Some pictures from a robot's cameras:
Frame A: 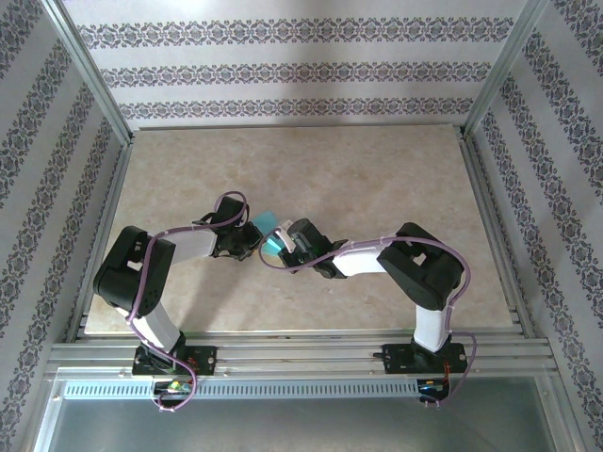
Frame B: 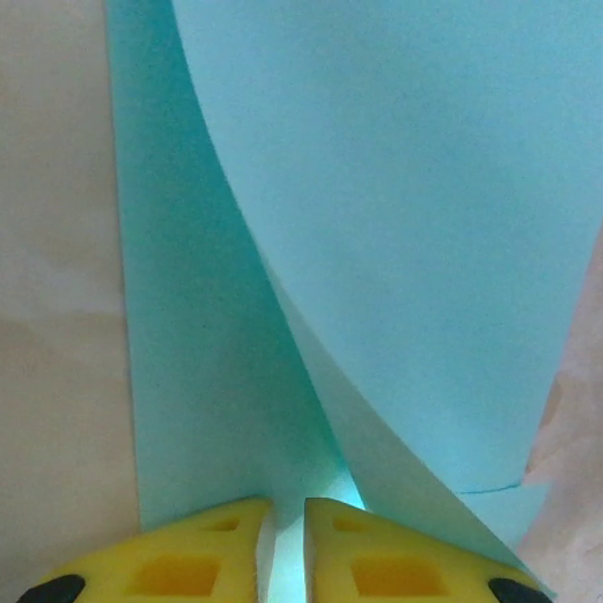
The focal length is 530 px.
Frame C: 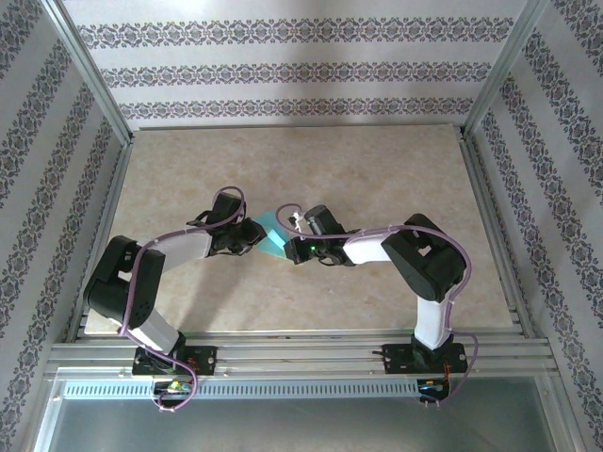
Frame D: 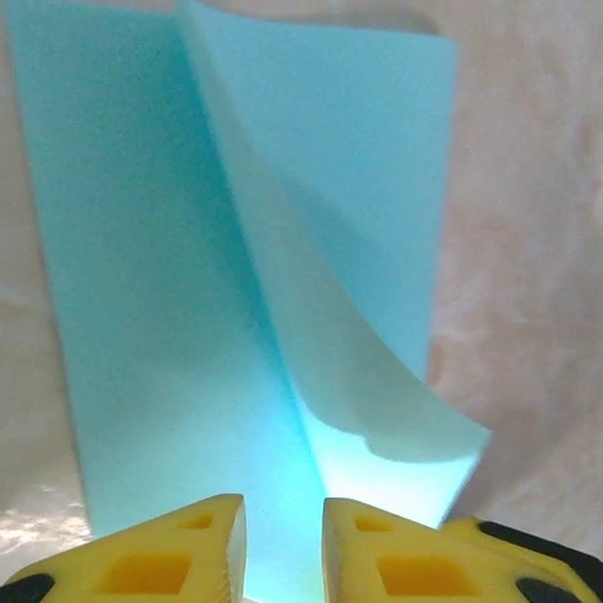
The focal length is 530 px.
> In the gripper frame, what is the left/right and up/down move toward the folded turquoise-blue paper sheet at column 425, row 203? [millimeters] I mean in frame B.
right: 23; up: 52
